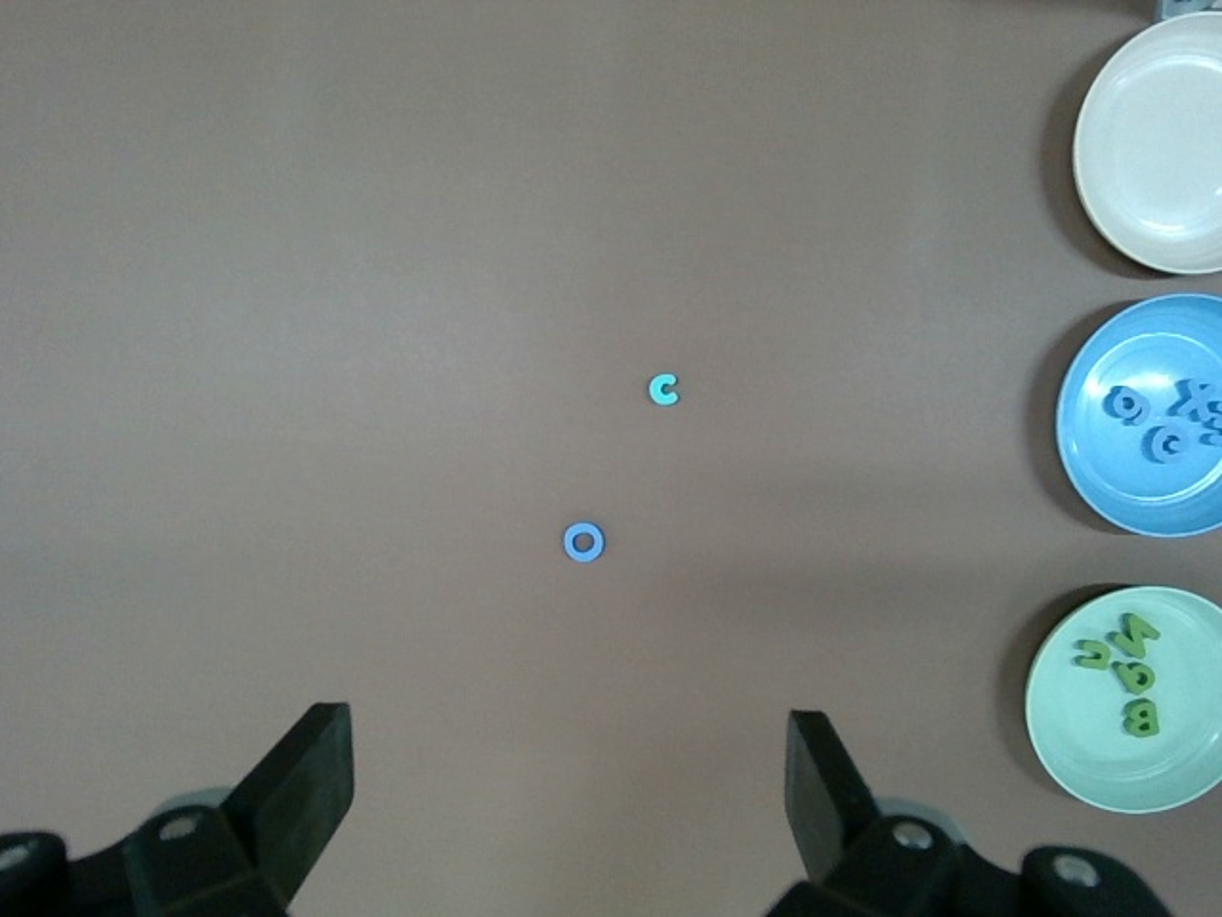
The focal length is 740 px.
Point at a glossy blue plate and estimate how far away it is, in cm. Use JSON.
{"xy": [1138, 411], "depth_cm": 62.2}
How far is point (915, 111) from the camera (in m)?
0.601
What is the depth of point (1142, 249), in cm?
60.5
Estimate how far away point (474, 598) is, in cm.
63.1
